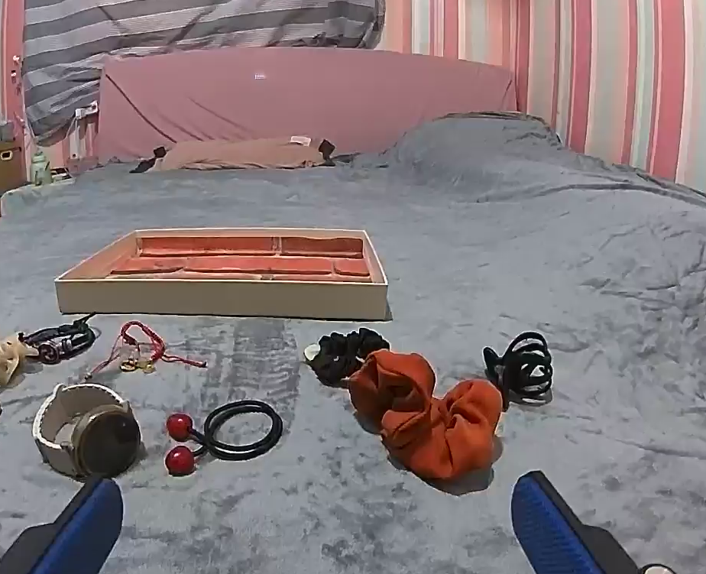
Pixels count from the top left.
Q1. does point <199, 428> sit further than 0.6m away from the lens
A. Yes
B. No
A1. B.

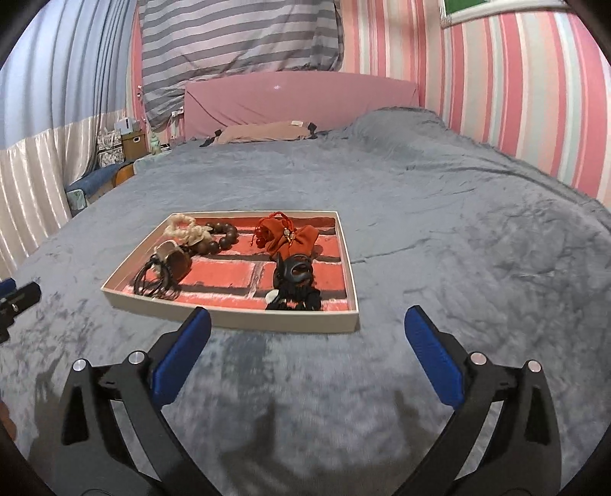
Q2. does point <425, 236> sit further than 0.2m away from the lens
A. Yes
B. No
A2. A.

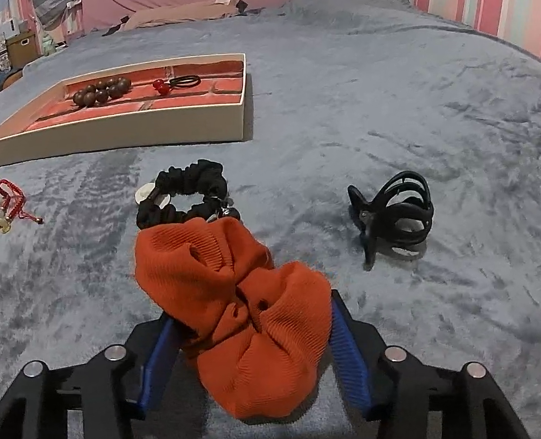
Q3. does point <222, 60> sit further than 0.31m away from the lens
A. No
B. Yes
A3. B.

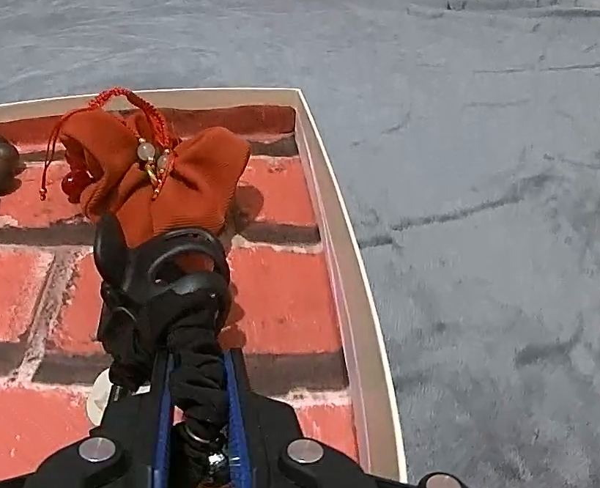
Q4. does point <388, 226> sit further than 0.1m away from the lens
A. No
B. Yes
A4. B.

